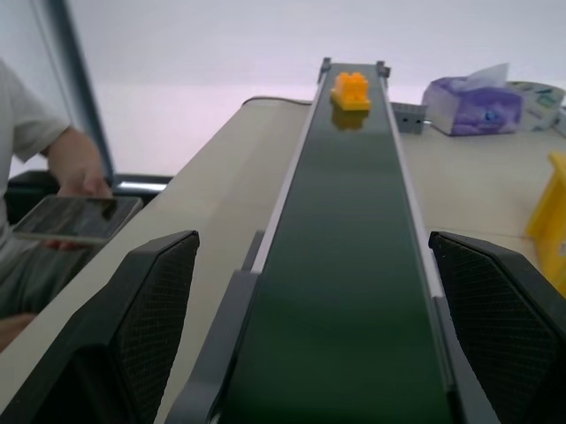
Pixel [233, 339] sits 12.4 cm from the camera.
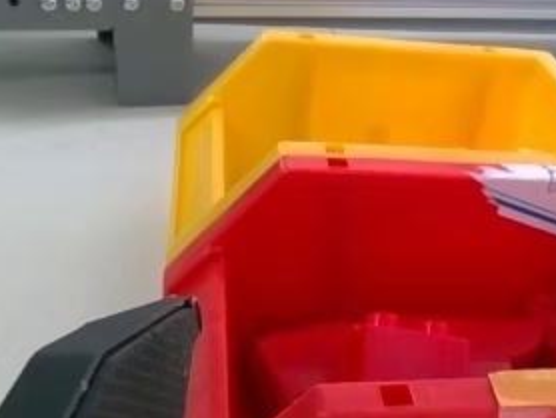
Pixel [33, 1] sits 44.1 cm from the camera.
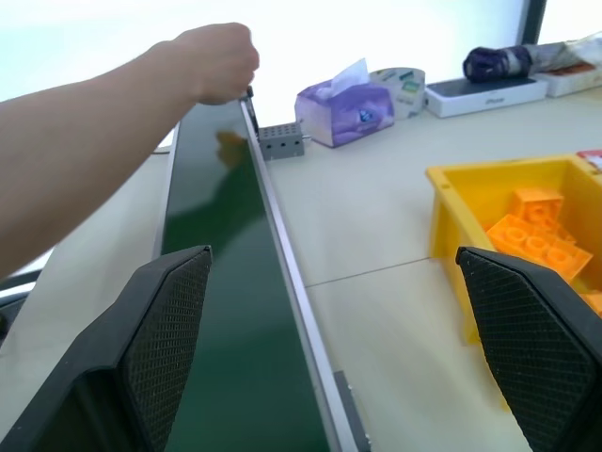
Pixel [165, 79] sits 30.9 cm from the camera.
